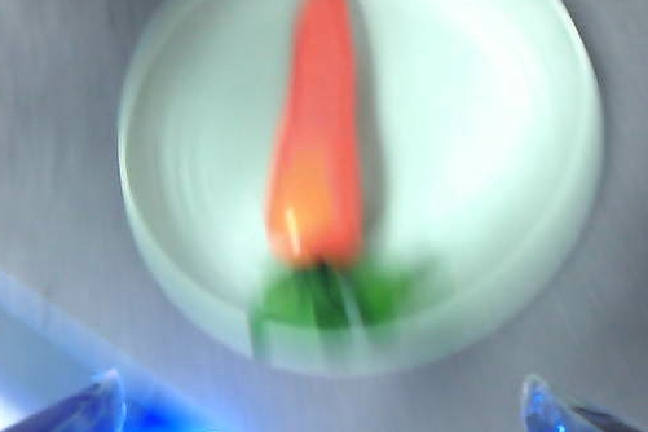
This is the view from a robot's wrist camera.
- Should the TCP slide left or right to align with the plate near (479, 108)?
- Right
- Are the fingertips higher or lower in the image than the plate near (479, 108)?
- Lower
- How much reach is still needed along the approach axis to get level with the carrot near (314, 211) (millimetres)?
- 102 millimetres
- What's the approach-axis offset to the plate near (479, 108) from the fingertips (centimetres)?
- 14.9 centimetres
